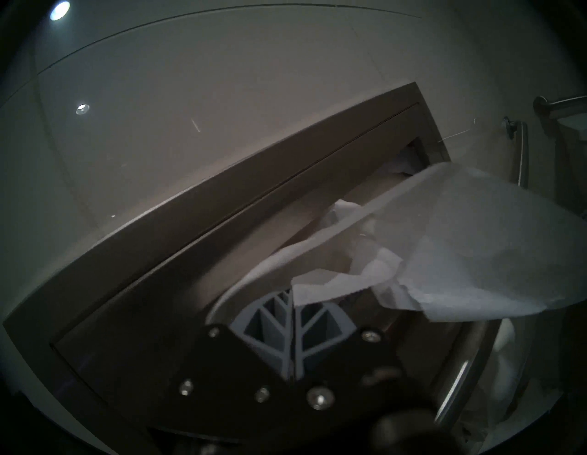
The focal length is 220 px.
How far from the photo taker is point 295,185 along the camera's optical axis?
0.156 metres

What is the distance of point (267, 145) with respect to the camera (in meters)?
0.153

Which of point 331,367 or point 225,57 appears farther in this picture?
point 225,57

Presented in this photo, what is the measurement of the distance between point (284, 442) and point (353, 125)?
0.691ft

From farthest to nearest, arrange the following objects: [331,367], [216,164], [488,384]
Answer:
[488,384] > [216,164] > [331,367]

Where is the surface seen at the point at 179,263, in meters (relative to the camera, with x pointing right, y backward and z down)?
(-0.061, -0.116, 0.019)

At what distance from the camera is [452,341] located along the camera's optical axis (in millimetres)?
195

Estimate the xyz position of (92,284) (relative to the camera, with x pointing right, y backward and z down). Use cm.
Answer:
(-9.8, -9.3, 2.8)

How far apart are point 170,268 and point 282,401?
0.297 feet

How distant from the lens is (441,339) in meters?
0.209

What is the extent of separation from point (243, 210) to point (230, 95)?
8.1cm

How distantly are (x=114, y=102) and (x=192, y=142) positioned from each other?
0.052m

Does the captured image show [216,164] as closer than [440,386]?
Yes

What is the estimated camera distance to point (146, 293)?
10.6cm

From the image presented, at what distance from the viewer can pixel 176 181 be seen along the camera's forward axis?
12.3cm

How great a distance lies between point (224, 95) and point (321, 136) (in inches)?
3.04

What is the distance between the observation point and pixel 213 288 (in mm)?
123

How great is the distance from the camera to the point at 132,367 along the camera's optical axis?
98mm

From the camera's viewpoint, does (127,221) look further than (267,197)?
No

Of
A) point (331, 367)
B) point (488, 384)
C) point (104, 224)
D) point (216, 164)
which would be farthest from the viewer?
point (488, 384)

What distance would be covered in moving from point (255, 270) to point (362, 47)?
26.4 cm

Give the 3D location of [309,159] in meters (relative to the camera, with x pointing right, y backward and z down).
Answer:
(0.013, -0.164, -0.051)

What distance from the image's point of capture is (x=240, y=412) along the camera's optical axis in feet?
0.160
